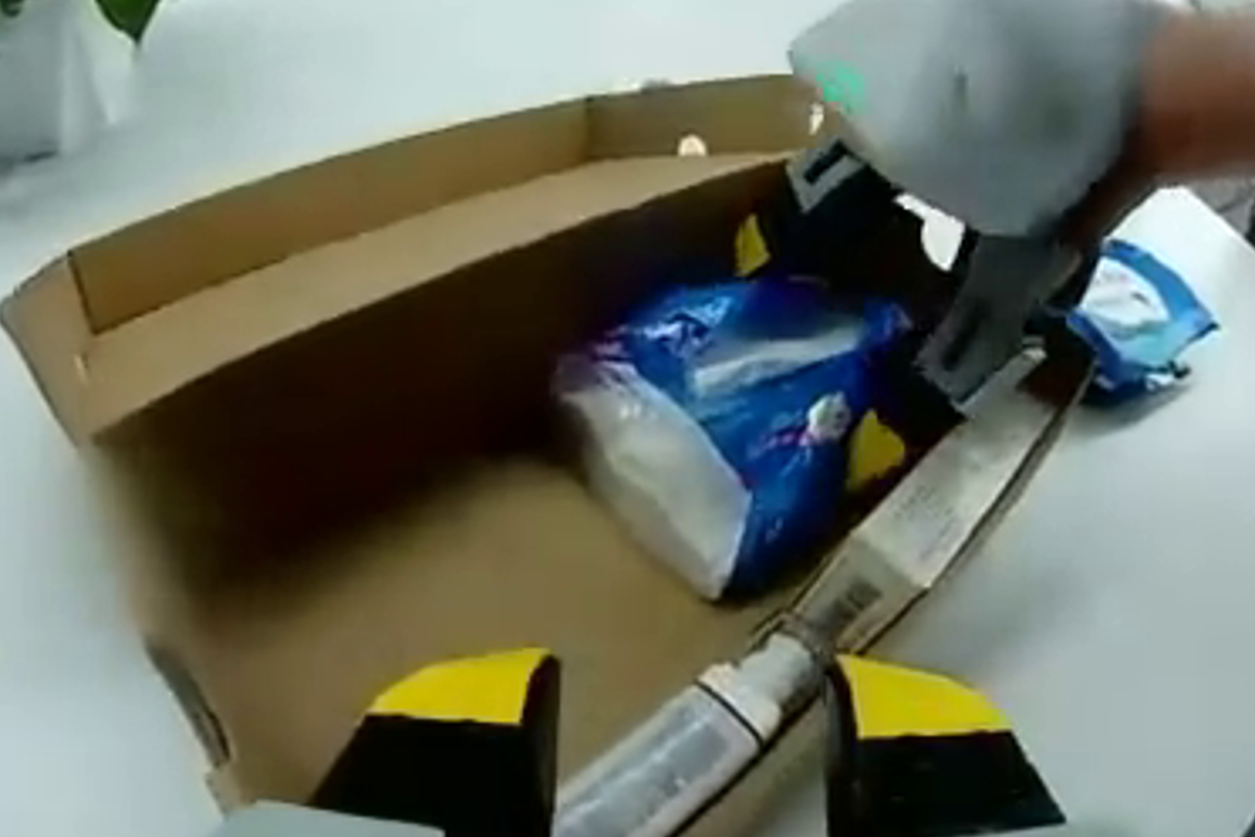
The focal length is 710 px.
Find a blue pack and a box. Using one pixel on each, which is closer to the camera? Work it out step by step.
Blue pack: pixel (716, 406), depth ≈ 23.3 cm
Box: pixel (291, 366), depth ≈ 16.8 cm
Comparison: 16.8 < 23.3
Answer: box
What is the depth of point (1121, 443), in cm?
34.4
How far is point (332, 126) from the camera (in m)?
0.412
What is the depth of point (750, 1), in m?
0.821
